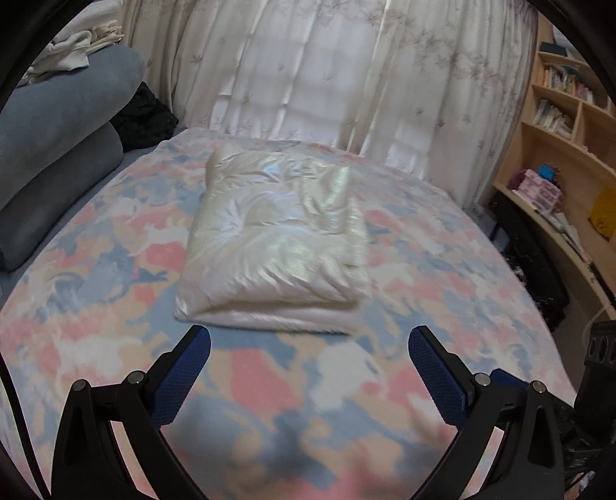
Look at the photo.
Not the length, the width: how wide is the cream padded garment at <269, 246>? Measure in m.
Looks like 0.276 m.
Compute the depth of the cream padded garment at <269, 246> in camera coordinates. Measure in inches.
Its depth is about 11.3 in.
